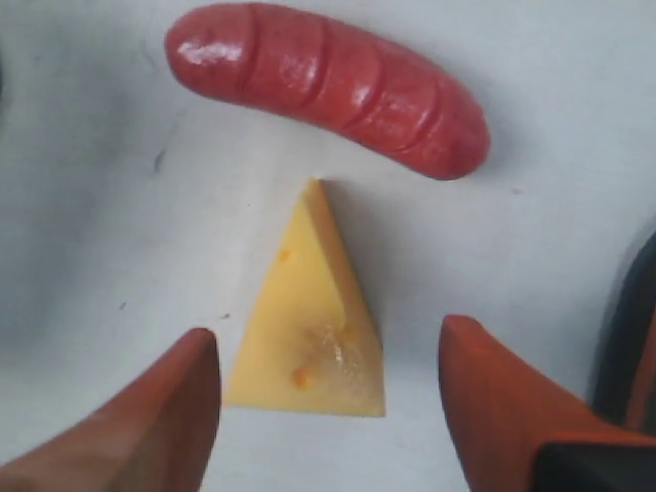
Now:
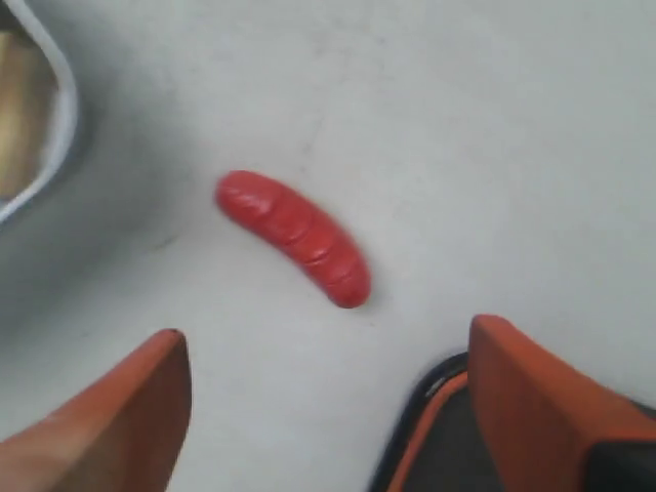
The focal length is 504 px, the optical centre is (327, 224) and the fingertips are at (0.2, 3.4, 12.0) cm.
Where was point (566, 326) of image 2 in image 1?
out of view
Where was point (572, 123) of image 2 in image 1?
out of view
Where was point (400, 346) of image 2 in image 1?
[577, 216]
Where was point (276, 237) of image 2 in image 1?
[279, 100]
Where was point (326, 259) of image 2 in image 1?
[380, 108]
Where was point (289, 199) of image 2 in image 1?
[271, 25]
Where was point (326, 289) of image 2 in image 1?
[401, 160]
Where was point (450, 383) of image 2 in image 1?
out of view
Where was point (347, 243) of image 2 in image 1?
[409, 63]
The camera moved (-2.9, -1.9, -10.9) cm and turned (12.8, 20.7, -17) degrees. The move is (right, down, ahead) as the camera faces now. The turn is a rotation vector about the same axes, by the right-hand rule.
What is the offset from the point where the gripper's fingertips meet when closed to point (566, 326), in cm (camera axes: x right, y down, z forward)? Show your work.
Same point in image 1: out of view, so can't triangulate
Depth ≈ 28.5 cm
Right of the camera = (x − centre x) × depth ÷ focal length = (566 − 327) × 28.5 ÷ 504 = 13.5 cm
Down from the camera = (y − centre y) × depth ÷ focal length = (326 − 224) × 28.5 ÷ 504 = 5.8 cm
From the fingertips = (right, down, depth) − fingertips = (13.5, 5.8, 28.5) − (0.2, 3.4, 12.0) = (13.3, 2.4, 16.5) cm
If I closed now, would that point be between the fingertips? no
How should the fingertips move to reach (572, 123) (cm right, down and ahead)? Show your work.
Same point in image 1: out of view, so can't triangulate
Depth ≈ 27.4 cm
Right of the camera ≈ 13.2 cm
Down from the camera ≈ -5.4 cm
From the fingertips = (right, down, depth) − fingertips = (13.2, -5.4, 27.4) − (0.2, 3.4, 12.0) = (13.0, -8.8, 15.4) cm
If I closed now, would that point be between the fingertips? no
